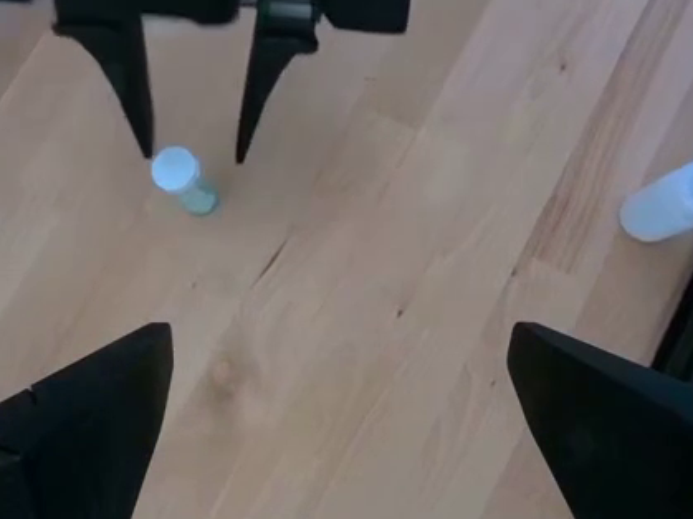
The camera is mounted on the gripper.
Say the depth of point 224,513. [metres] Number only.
0.322
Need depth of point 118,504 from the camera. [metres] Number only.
0.079
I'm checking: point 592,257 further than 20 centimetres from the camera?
yes
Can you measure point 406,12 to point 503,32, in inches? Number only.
7.0
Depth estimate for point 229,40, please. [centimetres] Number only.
38.1
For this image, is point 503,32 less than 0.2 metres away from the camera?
no
